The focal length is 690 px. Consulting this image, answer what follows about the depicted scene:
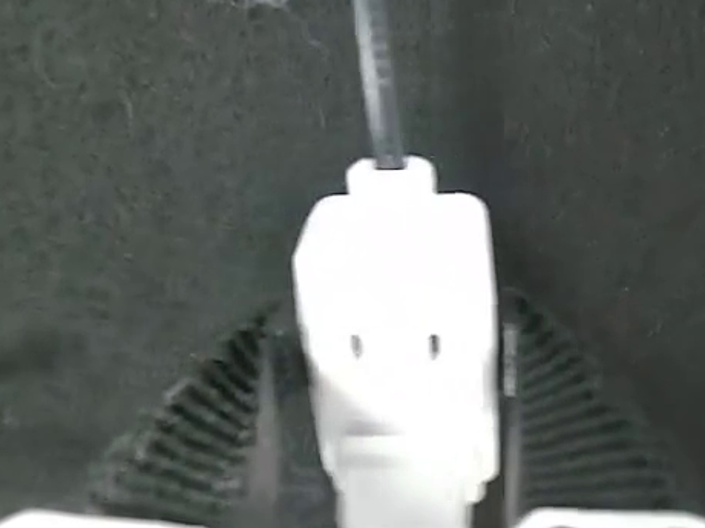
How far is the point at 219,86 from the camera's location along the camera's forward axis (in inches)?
5.23

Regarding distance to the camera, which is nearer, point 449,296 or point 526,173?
point 449,296

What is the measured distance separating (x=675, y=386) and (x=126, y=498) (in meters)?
0.112

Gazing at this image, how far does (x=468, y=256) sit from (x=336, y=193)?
0.034 meters

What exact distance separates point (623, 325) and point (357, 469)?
6.4 cm

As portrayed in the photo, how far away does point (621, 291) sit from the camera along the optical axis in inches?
5.61

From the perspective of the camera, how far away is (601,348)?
0.145 m

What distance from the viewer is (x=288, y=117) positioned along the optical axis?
13.4cm

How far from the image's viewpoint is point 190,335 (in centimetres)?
13.9

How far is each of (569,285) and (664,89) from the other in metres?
0.044

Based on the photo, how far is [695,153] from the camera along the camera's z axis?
135mm

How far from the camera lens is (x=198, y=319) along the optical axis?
139 mm

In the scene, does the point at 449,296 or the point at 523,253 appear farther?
the point at 523,253

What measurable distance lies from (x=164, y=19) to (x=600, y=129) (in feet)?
0.285

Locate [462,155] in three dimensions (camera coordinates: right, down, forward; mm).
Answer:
(22, -22, 136)

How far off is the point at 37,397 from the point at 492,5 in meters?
0.115

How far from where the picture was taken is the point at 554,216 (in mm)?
138

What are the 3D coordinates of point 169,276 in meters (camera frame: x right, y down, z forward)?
(-0.035, 0.002, 0.137)

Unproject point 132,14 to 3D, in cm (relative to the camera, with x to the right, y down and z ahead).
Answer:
(-4.1, -4.6, 13.0)

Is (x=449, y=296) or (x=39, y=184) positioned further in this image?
(x=39, y=184)

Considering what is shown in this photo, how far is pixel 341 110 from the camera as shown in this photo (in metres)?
0.135
